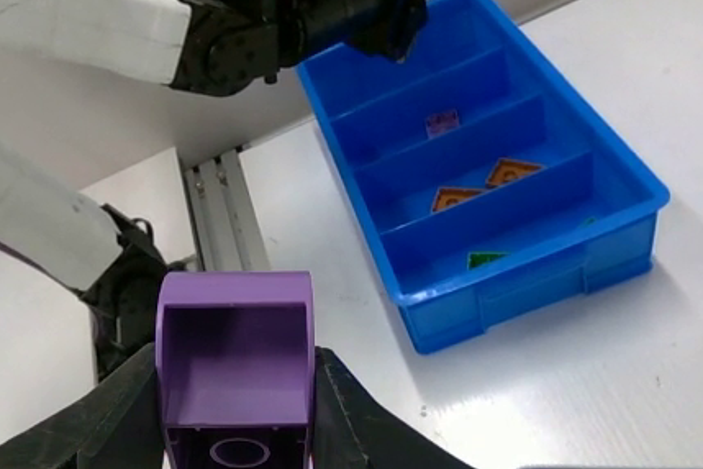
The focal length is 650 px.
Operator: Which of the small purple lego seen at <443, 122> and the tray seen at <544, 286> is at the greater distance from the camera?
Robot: the small purple lego
